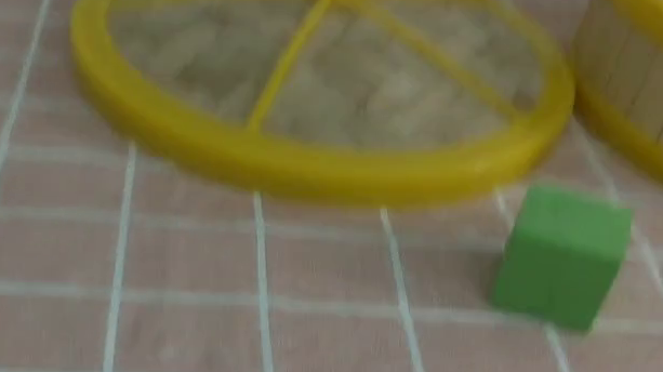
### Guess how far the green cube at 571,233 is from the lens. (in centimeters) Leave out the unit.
31.0

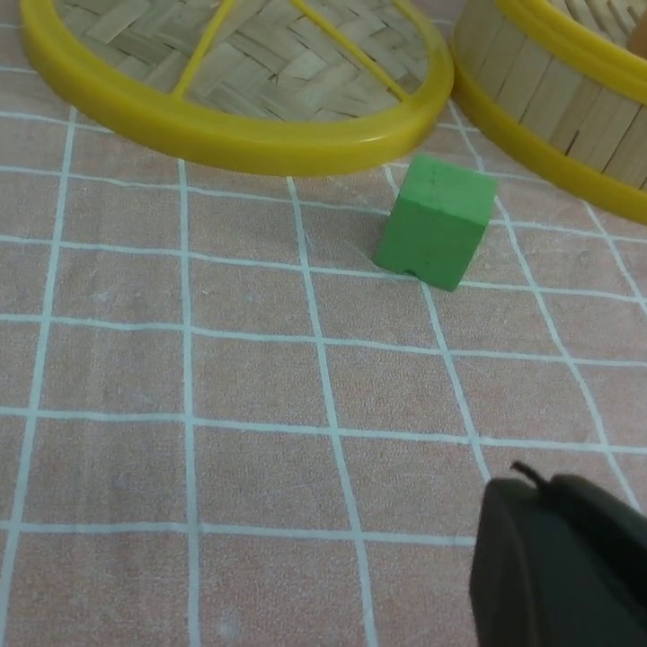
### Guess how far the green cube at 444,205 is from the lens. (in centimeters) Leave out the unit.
30.3

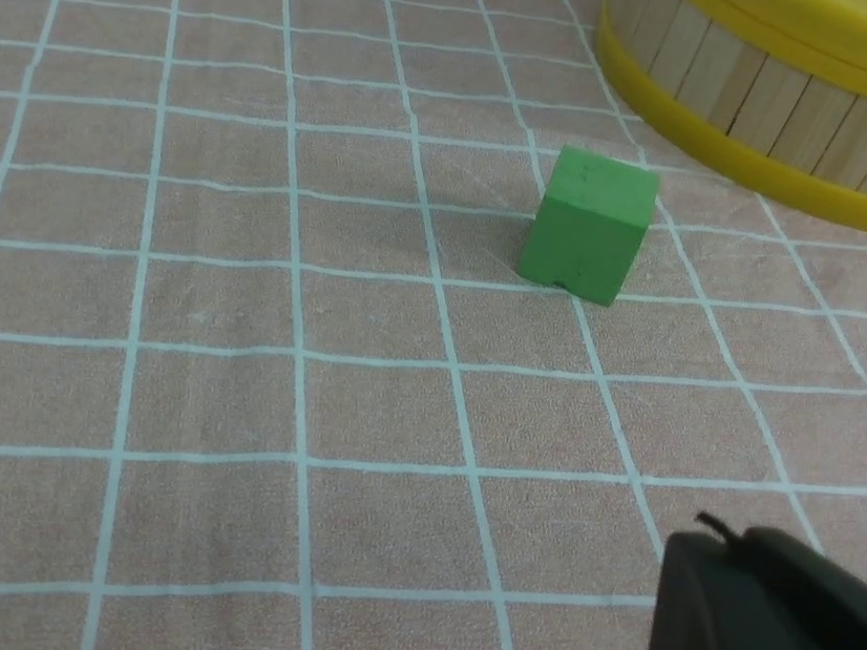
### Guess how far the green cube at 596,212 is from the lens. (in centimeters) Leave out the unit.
30.1

